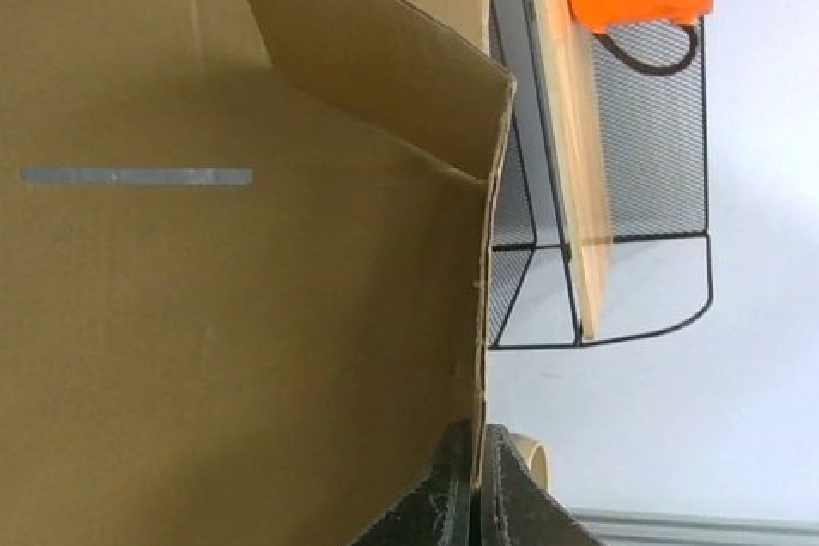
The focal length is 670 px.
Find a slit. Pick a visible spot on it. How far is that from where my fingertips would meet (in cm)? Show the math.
Where the fingertips would meet: at (477, 434), depth ~ 14.9 cm
Slit: at (138, 179), depth ~ 16.9 cm
Ahead = object depth - fingertip depth = 16.9 - 14.9 = 2.0 cm
Right of the fingertips ~ -8.6 cm
Down from the fingertips ~ -6.1 cm
Total distance = sqrt(ahead**2 + right**2 + down**2) = sqrt(2.0**2 + (-8.6)**2 + (-6.1)**2) = 10.7 cm
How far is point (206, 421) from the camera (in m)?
0.17
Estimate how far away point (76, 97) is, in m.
0.17
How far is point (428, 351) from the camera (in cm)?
16.7
